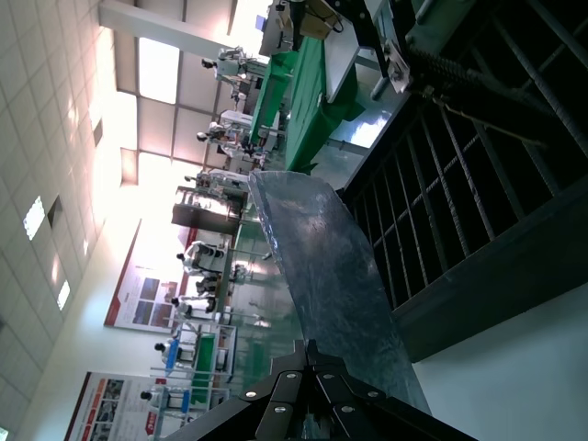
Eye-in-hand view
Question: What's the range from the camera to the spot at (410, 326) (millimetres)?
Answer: 434 mm

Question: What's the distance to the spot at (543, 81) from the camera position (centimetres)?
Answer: 30.9 cm

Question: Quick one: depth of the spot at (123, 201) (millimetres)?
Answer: 8323 mm

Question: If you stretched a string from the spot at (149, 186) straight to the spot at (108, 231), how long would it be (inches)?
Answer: 55.7 in

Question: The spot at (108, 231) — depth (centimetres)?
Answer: 797.6 cm

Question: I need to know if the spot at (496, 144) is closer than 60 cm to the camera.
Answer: yes

